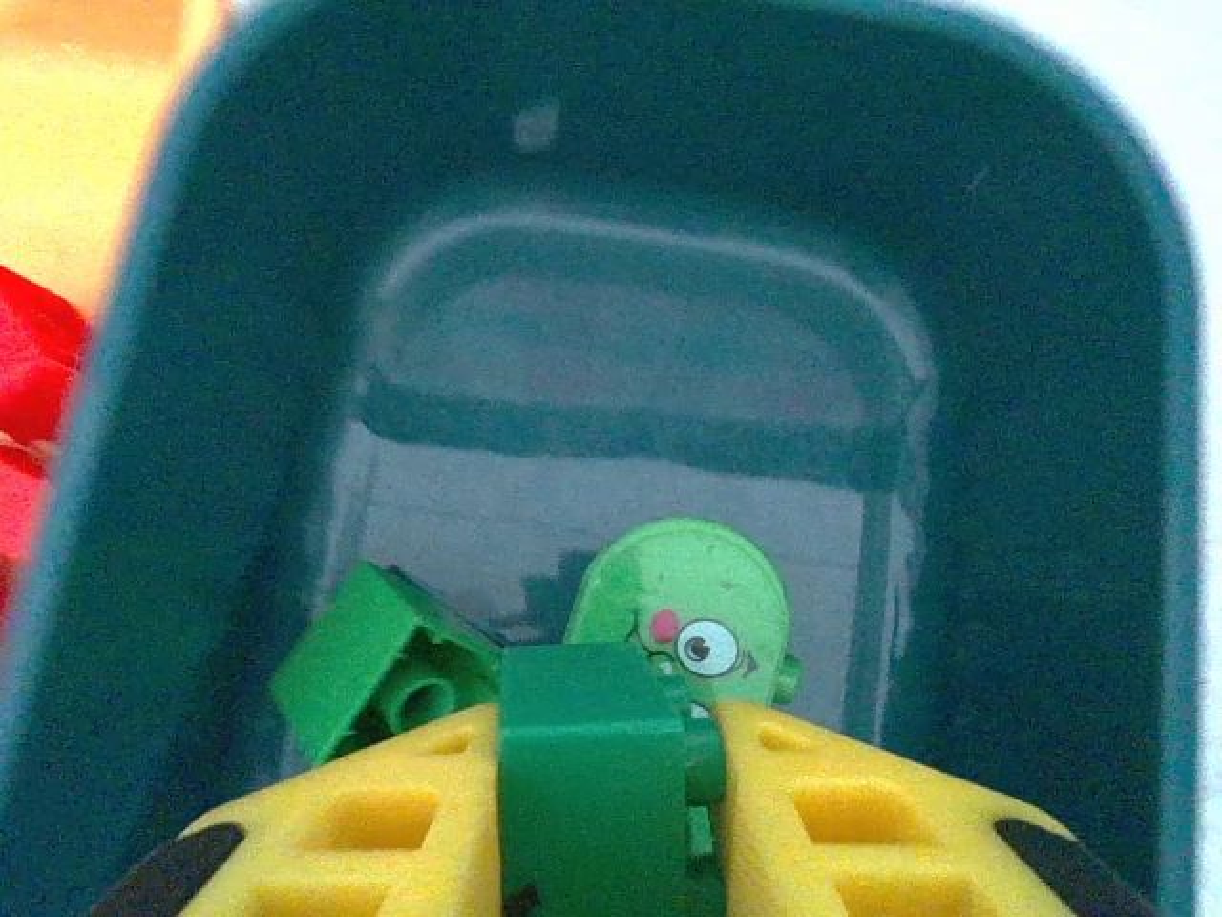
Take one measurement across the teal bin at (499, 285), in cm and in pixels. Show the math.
True size ≈ 16.5 cm
Edges: (63, 457), (1194, 457)
Apparent size = 1194 − 63 = 1131 px
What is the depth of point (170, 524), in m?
0.124
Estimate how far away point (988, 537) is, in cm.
15.2
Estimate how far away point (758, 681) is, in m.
0.134
